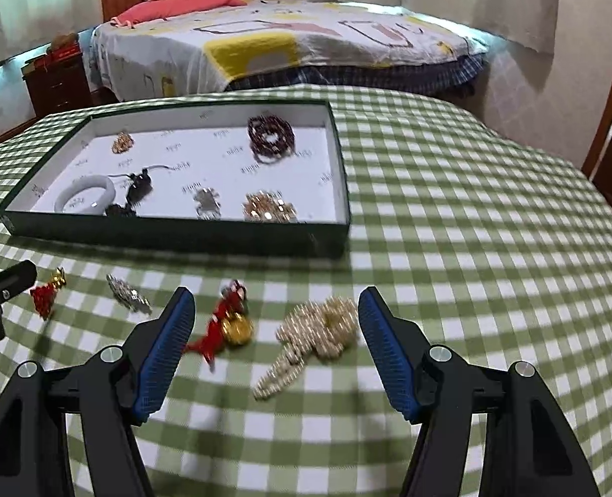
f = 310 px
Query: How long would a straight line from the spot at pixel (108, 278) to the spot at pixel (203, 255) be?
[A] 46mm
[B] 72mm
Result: [B] 72mm
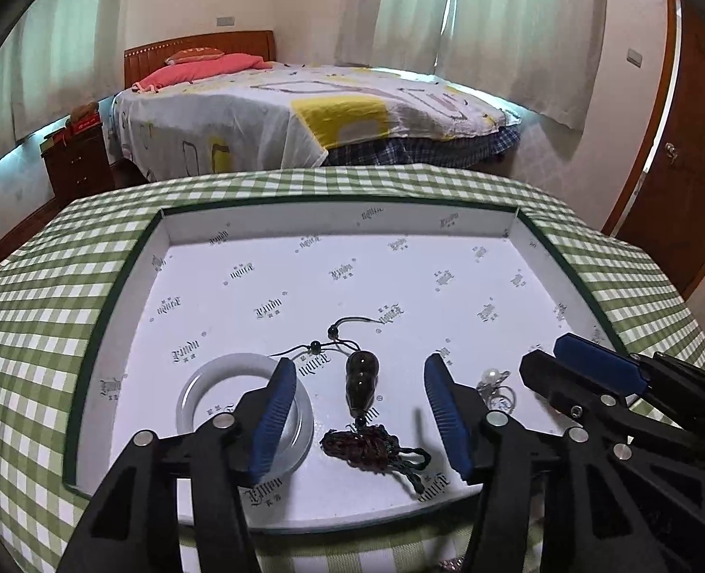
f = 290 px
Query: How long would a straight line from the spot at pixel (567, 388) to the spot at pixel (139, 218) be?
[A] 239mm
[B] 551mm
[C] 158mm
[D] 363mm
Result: [D] 363mm
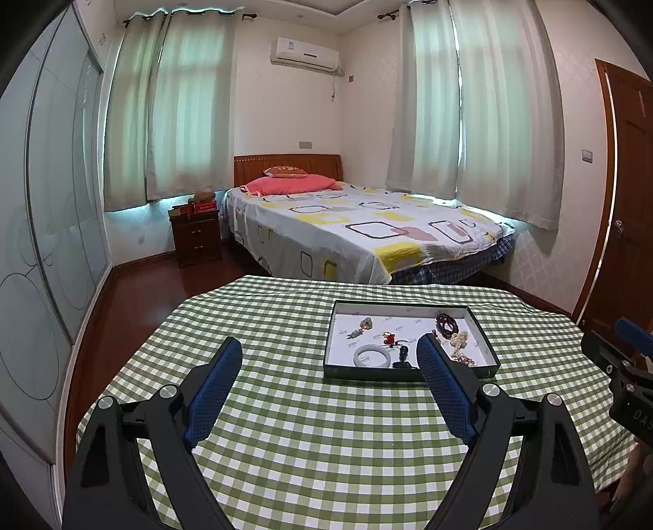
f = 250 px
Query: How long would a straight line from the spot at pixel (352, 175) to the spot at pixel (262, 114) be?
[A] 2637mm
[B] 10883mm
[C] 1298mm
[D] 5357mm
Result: [C] 1298mm
